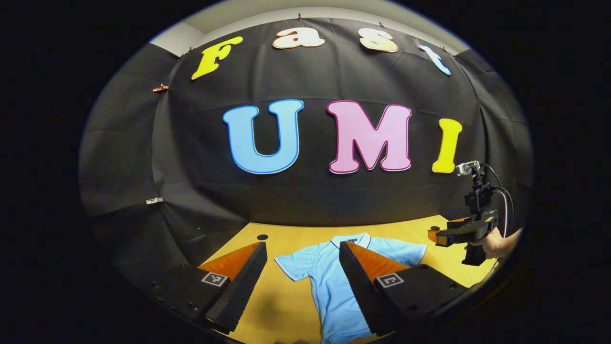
From the surface at [322, 214] to the surface at [383, 157] it is 378mm.
The surface at [380, 130] appears at a camera distance of 524mm.
The surface at [429, 139] lies at a distance from the surface at [287, 78] of about 693mm.
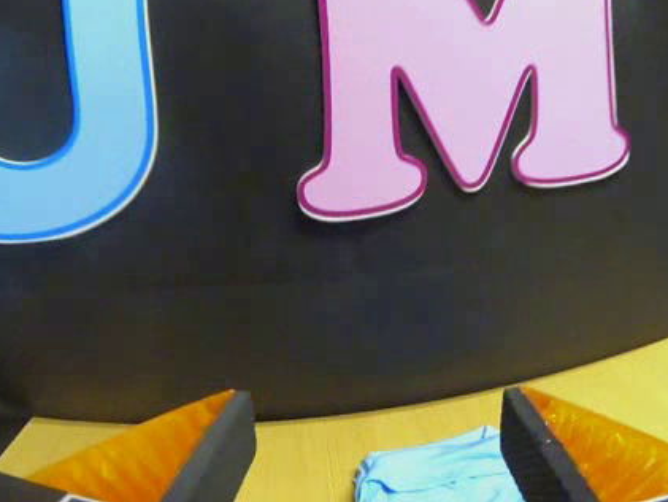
From the surface at [175, 264] to the surface at [362, 193] it is 193mm.
The surface at [222, 262] appears at a camera distance of 475mm.
The surface at [367, 397] lies at a distance from the surface at [502, 96] of about 405mm.
